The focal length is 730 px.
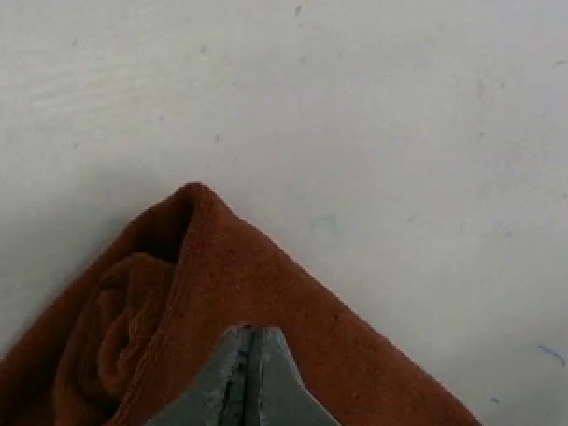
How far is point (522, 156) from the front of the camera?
0.341 meters

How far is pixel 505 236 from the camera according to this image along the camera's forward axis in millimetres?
334

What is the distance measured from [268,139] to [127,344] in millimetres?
94

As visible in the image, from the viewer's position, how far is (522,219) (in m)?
0.341

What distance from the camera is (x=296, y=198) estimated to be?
270 millimetres

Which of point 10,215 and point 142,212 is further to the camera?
point 142,212

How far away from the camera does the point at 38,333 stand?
21.4 cm

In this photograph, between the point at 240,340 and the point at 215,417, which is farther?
the point at 240,340

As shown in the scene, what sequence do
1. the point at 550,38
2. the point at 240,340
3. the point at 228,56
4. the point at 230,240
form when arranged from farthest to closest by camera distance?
the point at 550,38, the point at 228,56, the point at 230,240, the point at 240,340

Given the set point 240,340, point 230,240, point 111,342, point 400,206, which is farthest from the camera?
point 400,206

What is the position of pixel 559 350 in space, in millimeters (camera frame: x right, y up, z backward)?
(136, -68, -356)

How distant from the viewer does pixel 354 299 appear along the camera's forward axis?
28.5 cm

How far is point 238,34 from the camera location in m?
0.258

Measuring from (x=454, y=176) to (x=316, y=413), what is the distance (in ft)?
0.770

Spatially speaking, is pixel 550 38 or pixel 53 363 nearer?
pixel 53 363

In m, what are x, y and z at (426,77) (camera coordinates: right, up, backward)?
(0.061, 0.057, -0.308)

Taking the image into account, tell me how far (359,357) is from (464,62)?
0.496 feet

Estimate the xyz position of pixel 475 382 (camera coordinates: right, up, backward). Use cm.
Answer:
(8.5, -7.5, -32.2)

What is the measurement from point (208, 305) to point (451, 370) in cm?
14.3

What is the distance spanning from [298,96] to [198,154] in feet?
0.155

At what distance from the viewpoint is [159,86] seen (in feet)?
0.793

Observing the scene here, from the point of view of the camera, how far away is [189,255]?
21.7 centimetres

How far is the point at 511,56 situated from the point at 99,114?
20.0 cm
